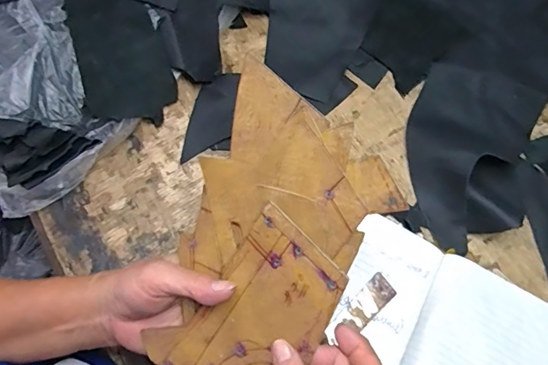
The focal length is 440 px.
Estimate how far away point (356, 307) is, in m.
0.370
